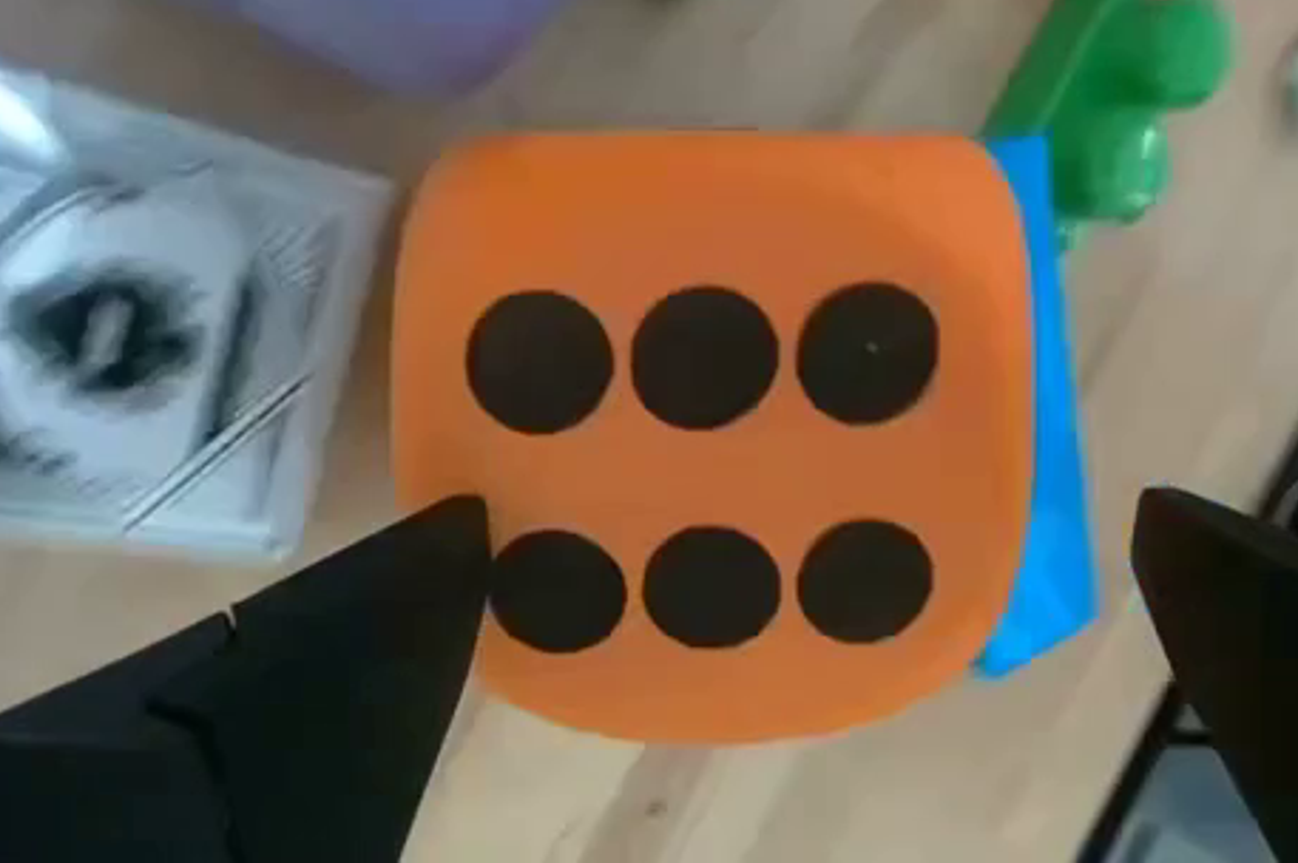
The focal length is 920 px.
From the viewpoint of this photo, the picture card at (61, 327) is 13.3 centimeters away.
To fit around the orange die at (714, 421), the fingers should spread 7.6 centimeters.
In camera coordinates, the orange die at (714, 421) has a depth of 10.8 centimeters.
